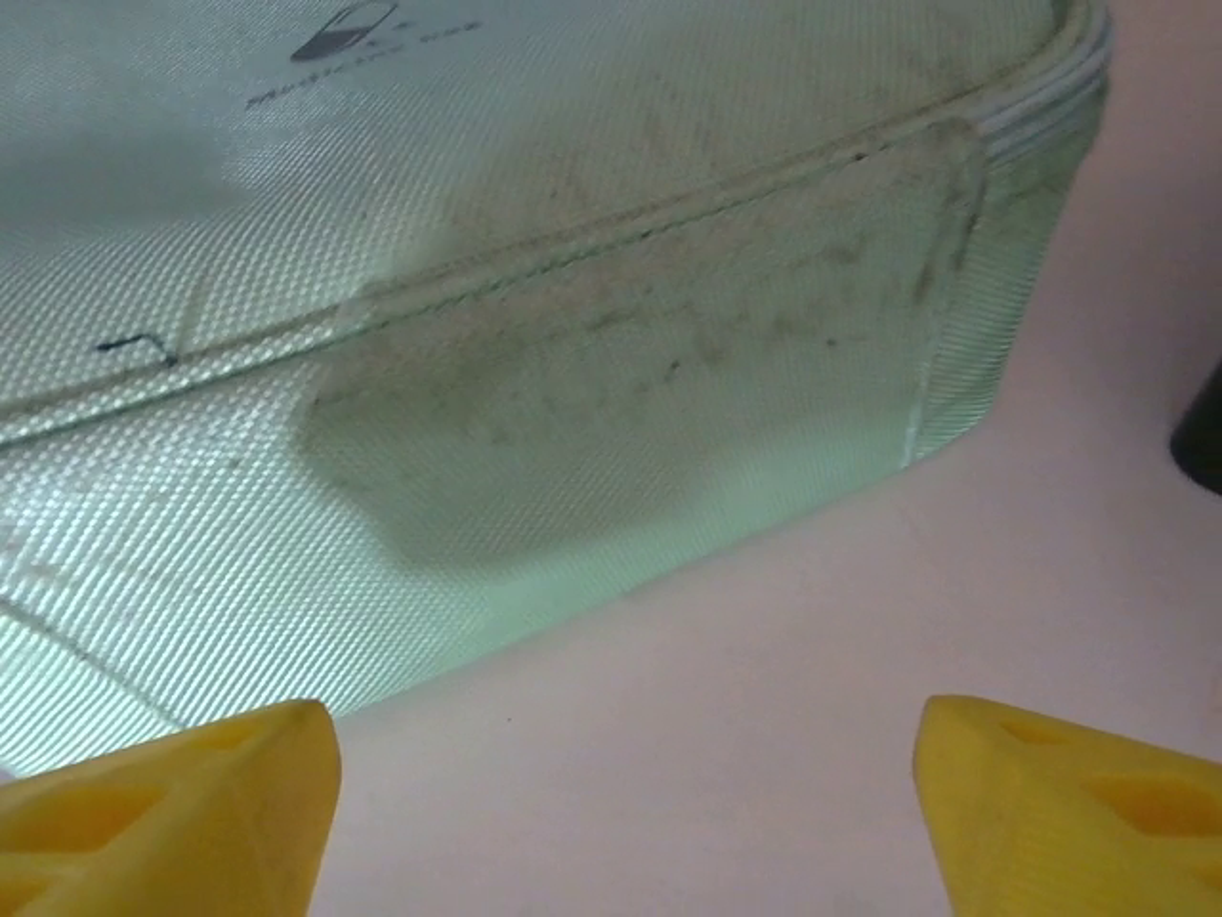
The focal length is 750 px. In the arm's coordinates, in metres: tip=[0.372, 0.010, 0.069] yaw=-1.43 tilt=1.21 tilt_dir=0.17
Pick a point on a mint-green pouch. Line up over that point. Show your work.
Mint-green pouch: pixel (573, 344)
Going straight down, the gripper lands at: (657, 855)
Error right in the picture ≈ -0.006 m
Error up in the picture ≈ 0.052 m
Picture right, in the arm's axes = (cos(yaw), sin(yaw)) = (cos(-1.43), sin(-1.43)) = (0.140, -0.990)
Picture up, in the arm's axes = (-sin(yaw), cos(yaw)) = (0.990, 0.140)
Move = error right × picture right + error up × picture up = -0.006 × (0.140, -0.990) + 0.052 × (0.990, 0.140) = (0.051, 0.013) m
New position = tip + move = (0.372, 0.010) + (0.051, 0.013) = (0.423, 0.023) m
Distance to move = √(0.051² + 0.013²) = 0.053 m
Already lined up (within 0.02 m)? 0.053 ≥ 0.02, so no
